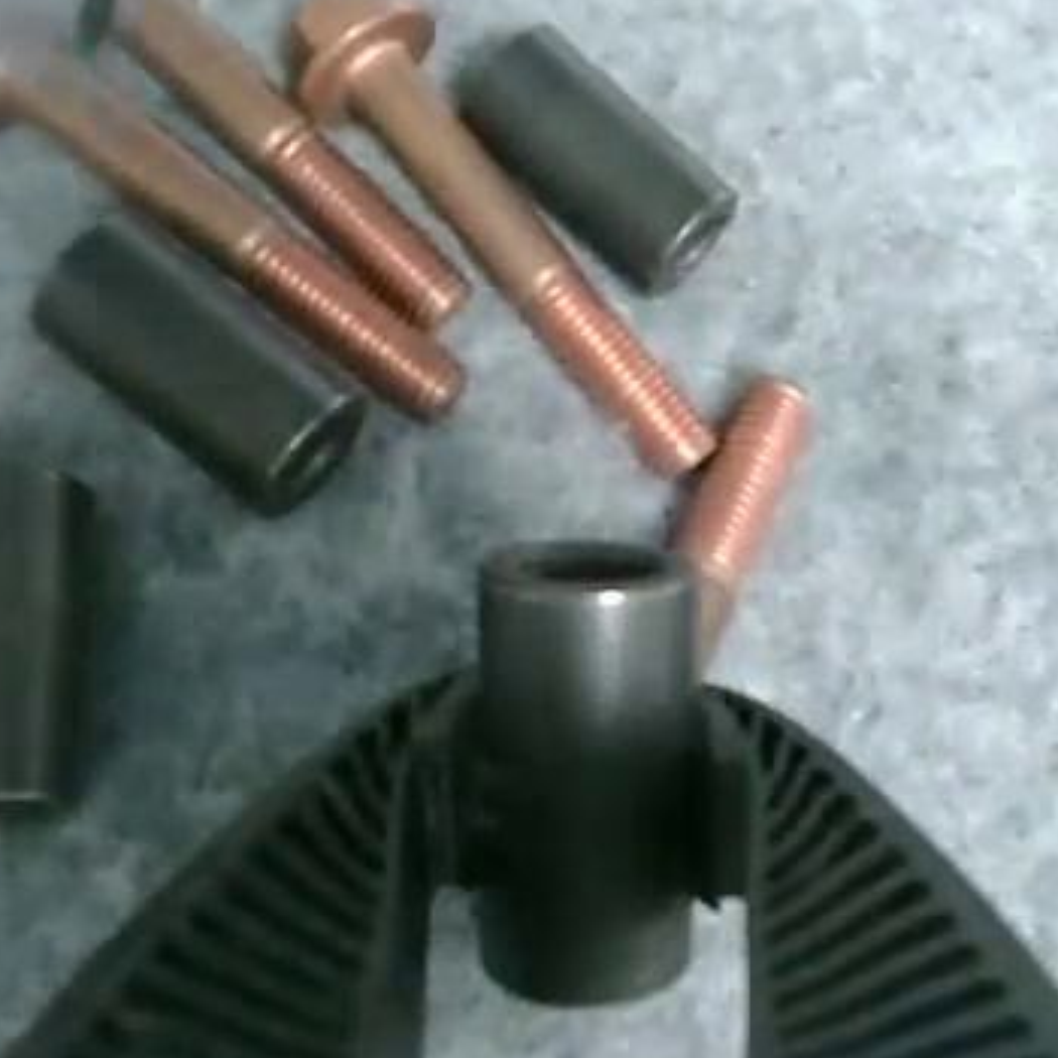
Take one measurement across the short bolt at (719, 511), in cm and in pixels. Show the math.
True size ≈ 1.0 cm
Opposite edges: (685, 496), (765, 531)
Apparent size = √((765 − 685)² + (531 − 496)²) = 87 px
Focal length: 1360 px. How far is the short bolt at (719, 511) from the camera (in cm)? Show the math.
Distance = focal length × true size ÷ apparent size = 1360 × 1.0 ÷ 87 = 15.6 cm
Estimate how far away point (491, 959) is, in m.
0.119
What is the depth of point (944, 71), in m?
0.199
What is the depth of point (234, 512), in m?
0.153
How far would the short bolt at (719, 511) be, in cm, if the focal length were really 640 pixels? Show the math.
Distance = focal length × true size ÷ apparent size = 640 × 1.0 ÷ 87 = 7.4 cm
